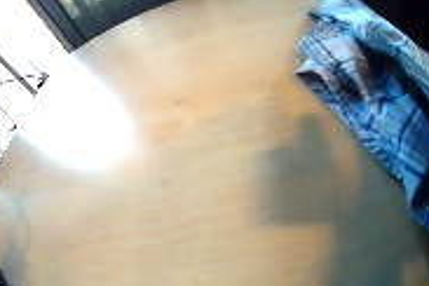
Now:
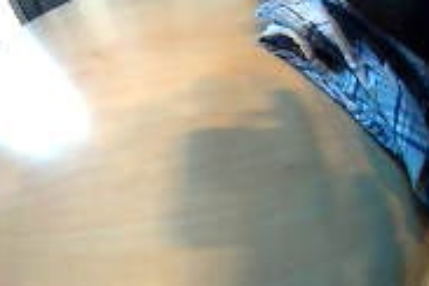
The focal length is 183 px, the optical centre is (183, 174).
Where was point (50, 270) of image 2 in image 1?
[112, 275]
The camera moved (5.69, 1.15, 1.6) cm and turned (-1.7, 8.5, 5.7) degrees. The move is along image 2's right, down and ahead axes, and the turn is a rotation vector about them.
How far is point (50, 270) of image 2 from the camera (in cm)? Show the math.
Match in image 1: (112, 275)
Lens distortion: too large to triangulate
Depth ≈ 17.1 cm
